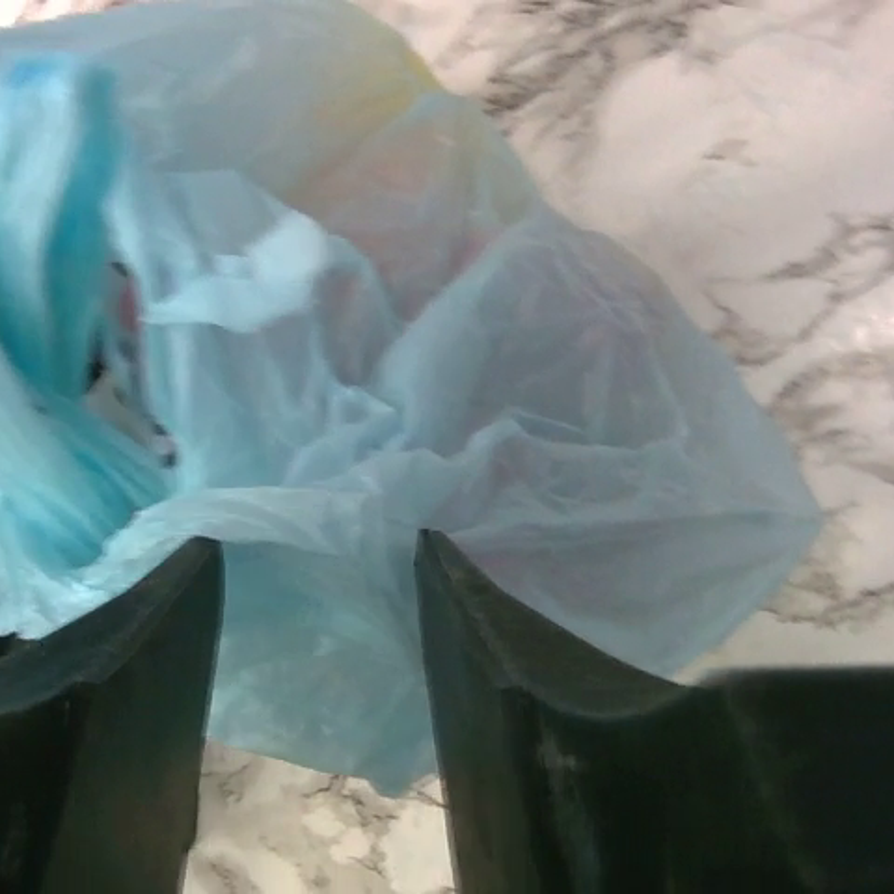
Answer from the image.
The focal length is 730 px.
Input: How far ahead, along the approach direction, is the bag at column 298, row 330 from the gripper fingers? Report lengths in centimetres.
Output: About 4.8 cm.
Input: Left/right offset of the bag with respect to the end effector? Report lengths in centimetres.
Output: Left 0.5 cm.
